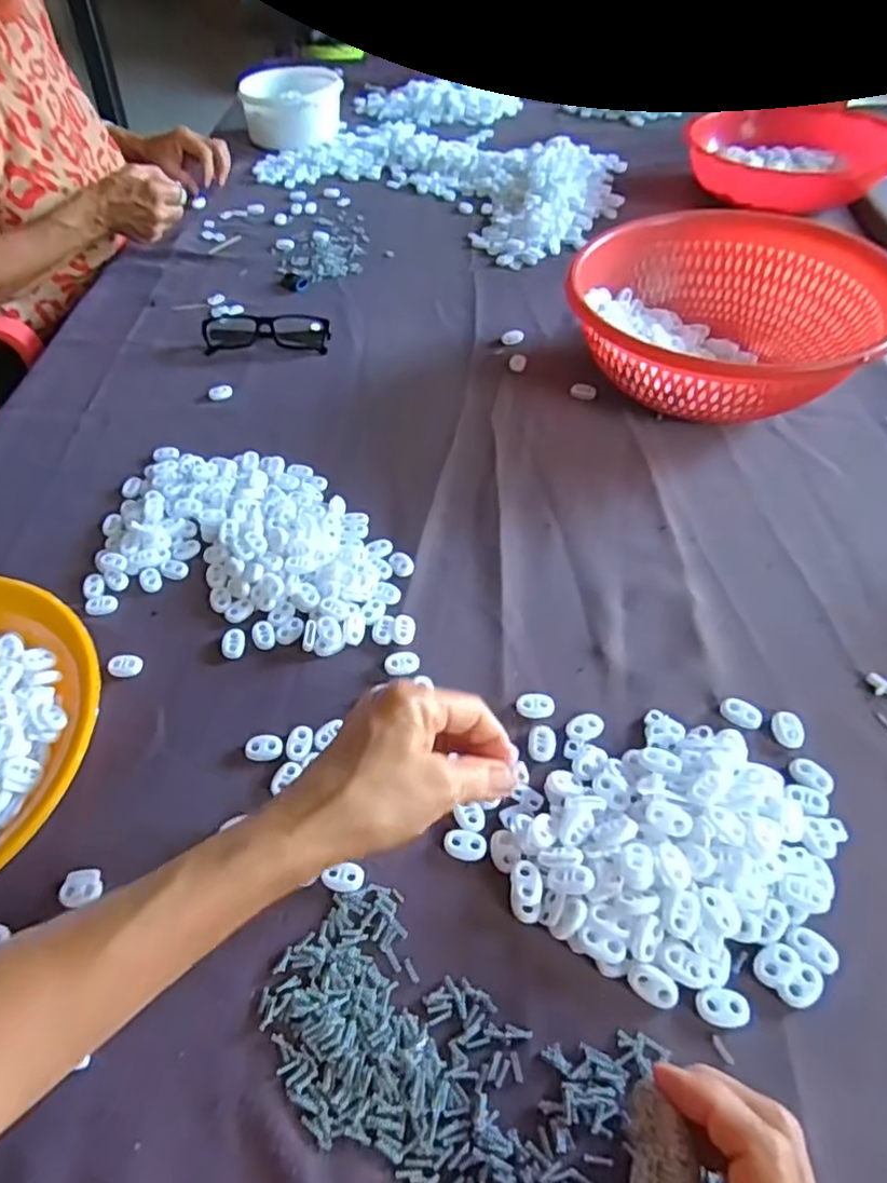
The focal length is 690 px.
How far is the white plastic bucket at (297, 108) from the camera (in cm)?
112.4
